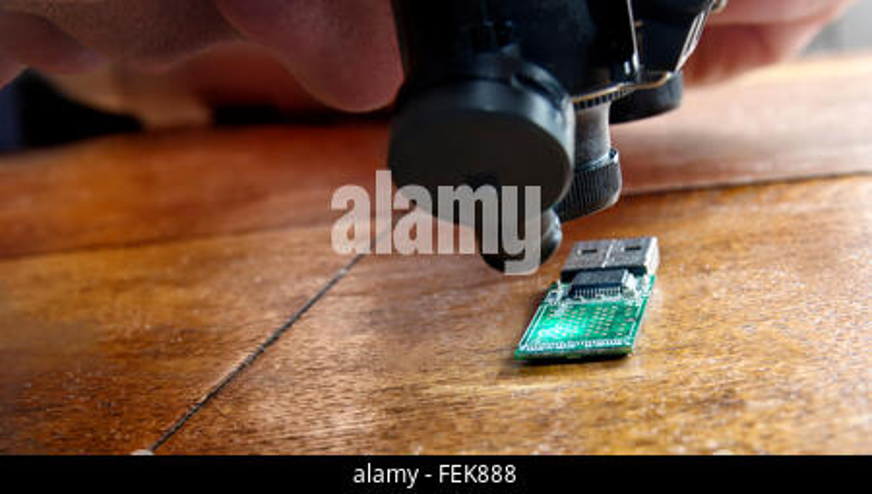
Compared with the metal connector at pixel (613, 256), is pixel (512, 99) farther from the camera?
no
How far from the camera would you say the electronic component at pixel (593, 301) is, in cm?
20.8
depth of pixel (855, 328)
Report lengths in cm.
19.1
